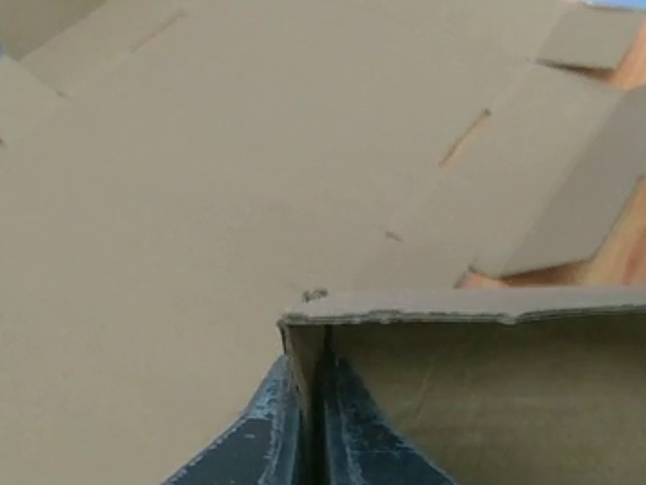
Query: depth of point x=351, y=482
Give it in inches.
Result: 3.4 inches
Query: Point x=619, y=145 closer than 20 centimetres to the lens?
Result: no
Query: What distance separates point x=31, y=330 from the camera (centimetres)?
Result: 40.1 centimetres
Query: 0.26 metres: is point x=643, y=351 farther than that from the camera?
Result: no
